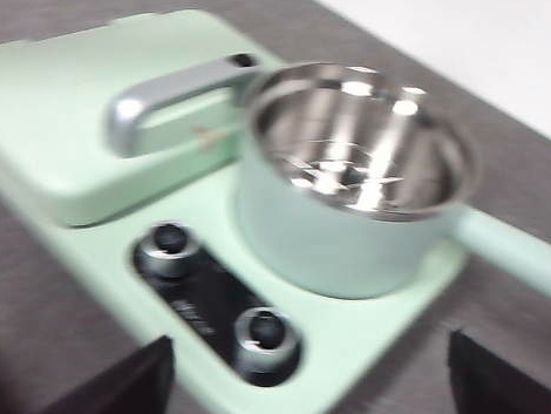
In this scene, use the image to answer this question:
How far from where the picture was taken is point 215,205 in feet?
1.29

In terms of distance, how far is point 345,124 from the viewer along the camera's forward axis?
39.6cm

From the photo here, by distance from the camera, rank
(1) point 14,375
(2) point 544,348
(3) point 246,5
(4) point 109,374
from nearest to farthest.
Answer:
(4) point 109,374, (1) point 14,375, (2) point 544,348, (3) point 246,5

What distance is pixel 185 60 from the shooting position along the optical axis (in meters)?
0.46

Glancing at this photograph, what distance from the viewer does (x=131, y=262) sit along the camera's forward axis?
343mm

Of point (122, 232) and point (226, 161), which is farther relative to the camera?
point (226, 161)

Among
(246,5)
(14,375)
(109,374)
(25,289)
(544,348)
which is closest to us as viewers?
(109,374)

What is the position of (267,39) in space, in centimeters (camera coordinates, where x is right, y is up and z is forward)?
(-0.9, 22.0, 70.6)

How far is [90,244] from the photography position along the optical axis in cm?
34.7

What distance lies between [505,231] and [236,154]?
0.21 metres

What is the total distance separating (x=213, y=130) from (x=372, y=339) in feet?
0.63

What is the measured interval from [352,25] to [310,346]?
597mm

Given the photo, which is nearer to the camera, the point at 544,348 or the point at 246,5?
the point at 544,348

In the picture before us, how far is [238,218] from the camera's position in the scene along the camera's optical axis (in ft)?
1.22

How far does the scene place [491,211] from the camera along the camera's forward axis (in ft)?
1.77

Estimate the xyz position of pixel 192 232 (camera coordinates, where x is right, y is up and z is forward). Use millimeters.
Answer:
(-53, -17, 345)

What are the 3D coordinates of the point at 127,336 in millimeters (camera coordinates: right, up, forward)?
(-101, -88, 367)

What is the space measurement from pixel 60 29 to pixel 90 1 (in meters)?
0.08

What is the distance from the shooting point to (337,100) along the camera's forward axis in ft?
1.28

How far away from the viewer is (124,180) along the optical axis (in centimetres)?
35.6

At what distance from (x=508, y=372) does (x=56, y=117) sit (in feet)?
1.16

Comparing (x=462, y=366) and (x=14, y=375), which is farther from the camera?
(x=14, y=375)

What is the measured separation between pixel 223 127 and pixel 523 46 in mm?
458
